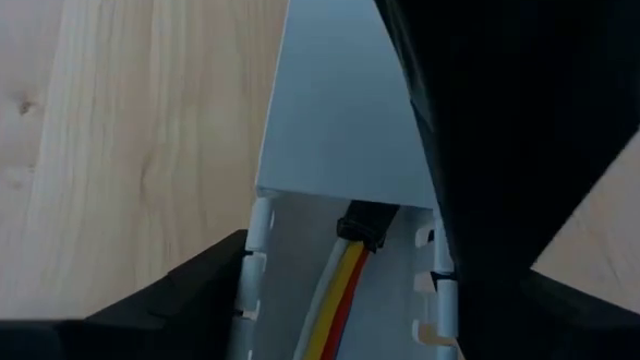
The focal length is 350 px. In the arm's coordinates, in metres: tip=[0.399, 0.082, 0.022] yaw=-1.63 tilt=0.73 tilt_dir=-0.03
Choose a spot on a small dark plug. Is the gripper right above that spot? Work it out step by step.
Small dark plug: pixel (364, 224)
Going straight down, the gripper lands at: (345, 246)
Error right in the image ≈ 0.007 m
Error up in the image ≈ 0.006 m
Image right, in the arm's axes = (cos(yaw), sin(yaw)) = (cos(-1.63), sin(-1.63)) = (-0.059, -0.998)
Image up, in the arm's axes = (-sin(yaw), cos(yaw)) = (0.998, -0.059)
Move = error right × image right + error up × image up = 0.007 × (-0.059, -0.998) + 0.006 × (0.998, -0.059) = (0.006, -0.007) m
Target = tip + move = (0.399, 0.082) + (0.006, -0.007) = (0.405, 0.075) m
Length of the move = √(0.006² + (-0.007)²) = 0.009 m
Lined up (within 0.02 m)? 0.009 < 0.02, so yes
